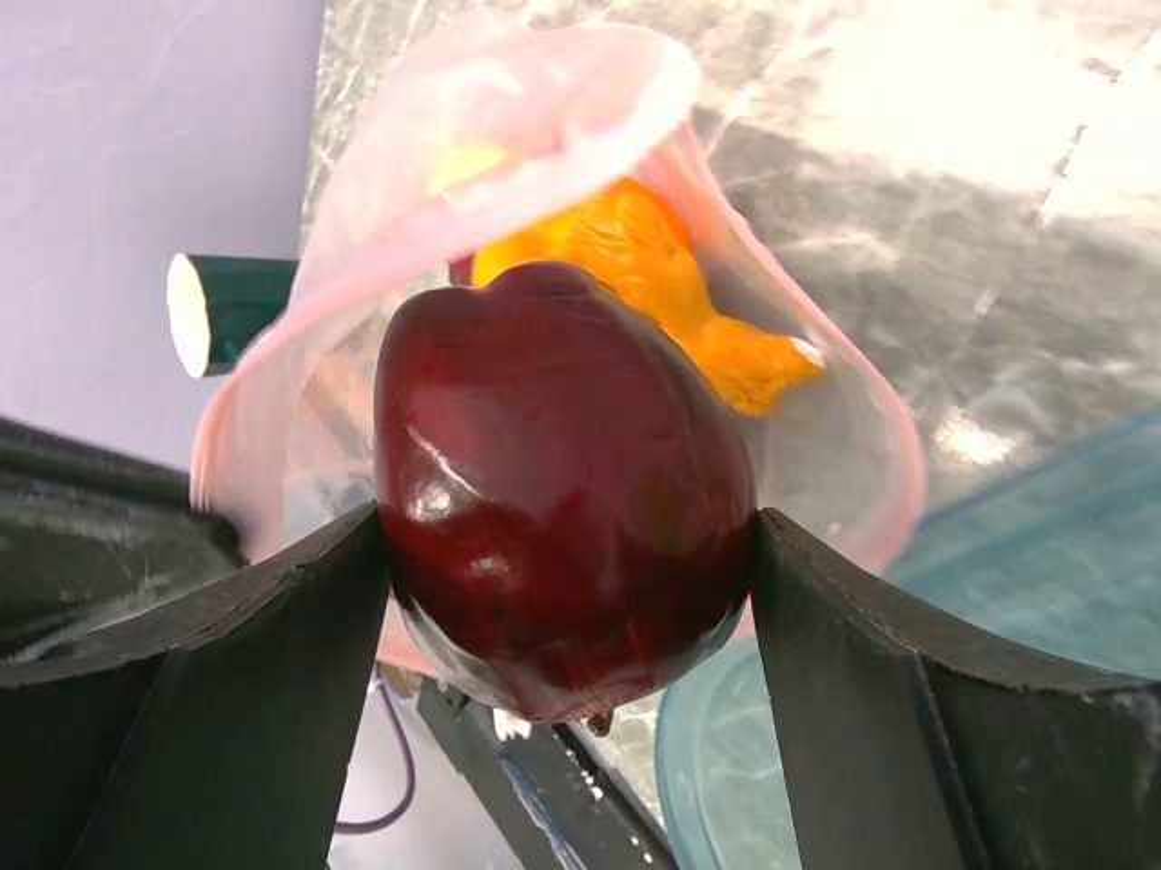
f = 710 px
Query: Jaw opening for the dark red apple located at x=566, y=475? Use a full sentence.
Result: A gripper closing on the dark red apple located at x=566, y=475 needs an opening of about 6.4 centimeters.
Query: How far off is the dark red apple located at x=566, y=475 from whoever took this picture? Use a full sentence.
Result: Seen from the camera, the dark red apple located at x=566, y=475 lies at a depth of 10.9 centimeters.
